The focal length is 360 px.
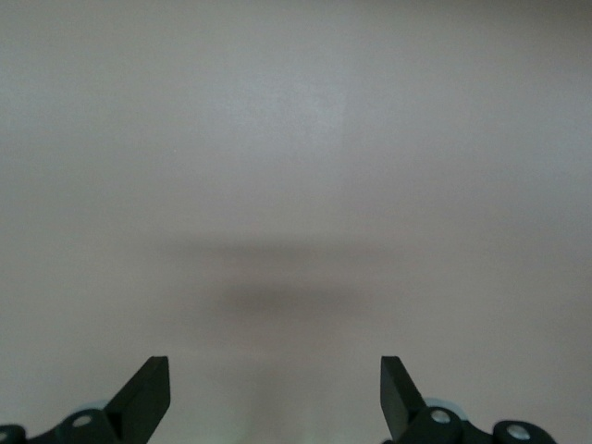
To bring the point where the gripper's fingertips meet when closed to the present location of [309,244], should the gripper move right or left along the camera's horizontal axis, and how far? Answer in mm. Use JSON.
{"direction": "right", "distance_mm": 28}

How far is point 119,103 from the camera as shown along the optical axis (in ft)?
1.839

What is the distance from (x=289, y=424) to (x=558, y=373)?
0.507 metres

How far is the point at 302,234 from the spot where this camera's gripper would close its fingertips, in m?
0.442

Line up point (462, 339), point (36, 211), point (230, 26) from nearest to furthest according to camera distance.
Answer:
point (230, 26)
point (36, 211)
point (462, 339)

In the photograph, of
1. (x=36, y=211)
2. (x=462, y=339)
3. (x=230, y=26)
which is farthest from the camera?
(x=462, y=339)

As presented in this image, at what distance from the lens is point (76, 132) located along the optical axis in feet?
1.863

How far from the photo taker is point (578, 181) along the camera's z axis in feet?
1.944

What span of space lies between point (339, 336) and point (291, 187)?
0.278 meters

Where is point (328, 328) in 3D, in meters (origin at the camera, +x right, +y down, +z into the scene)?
(0.053, 0.182, 0.635)

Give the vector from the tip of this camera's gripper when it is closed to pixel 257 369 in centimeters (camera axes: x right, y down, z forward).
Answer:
(-6.4, 19.8, 48.4)

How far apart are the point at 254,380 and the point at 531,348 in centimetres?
50.8

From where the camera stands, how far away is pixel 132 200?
58.9 cm

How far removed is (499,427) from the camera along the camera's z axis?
0.324 ft

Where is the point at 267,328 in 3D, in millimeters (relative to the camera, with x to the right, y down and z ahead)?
(-55, 182, 634)

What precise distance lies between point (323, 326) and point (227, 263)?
0.663ft

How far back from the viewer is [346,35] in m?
0.547

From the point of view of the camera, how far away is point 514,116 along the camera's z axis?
57.2 centimetres

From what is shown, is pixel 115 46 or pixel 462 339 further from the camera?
pixel 462 339

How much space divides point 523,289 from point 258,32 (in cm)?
61.7

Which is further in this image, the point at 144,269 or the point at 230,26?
the point at 144,269

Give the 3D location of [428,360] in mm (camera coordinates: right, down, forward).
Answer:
(236, 244, 648)

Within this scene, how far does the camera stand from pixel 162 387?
0.149 m

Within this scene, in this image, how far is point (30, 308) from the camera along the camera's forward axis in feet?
2.036

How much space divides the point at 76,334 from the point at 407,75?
713 millimetres

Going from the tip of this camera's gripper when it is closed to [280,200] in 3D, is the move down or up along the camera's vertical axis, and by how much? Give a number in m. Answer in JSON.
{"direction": "up", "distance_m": 0.105}
